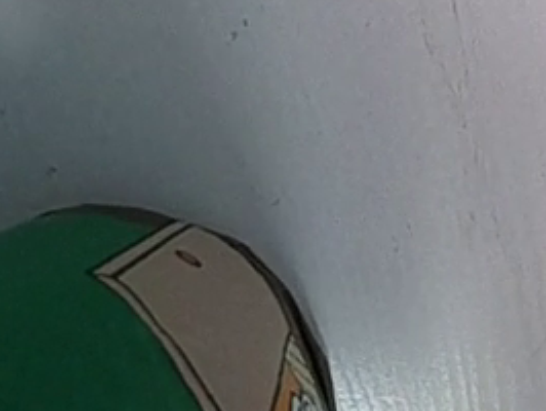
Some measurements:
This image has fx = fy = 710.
### Where along the depth axis is the spot at [448, 50], counting from the camera?
147 millimetres

### What is the distance between the camera and the spot at [542, 103]?
148 millimetres

### Estimate how far from the lens the spot at [452, 305] is.
154 millimetres

### Guess how far the spot at [403, 218] is from the lens.
151 millimetres

### Give an estimate of the distance between the spot at [452, 305] and the spot at [448, 50].
55 millimetres

### Let me check the distance from the spot at [327, 188] to the spot at [403, 218].
18 millimetres

### Give me the direct distance from the spot at [542, 103] to the spot at [534, 315].
47 millimetres

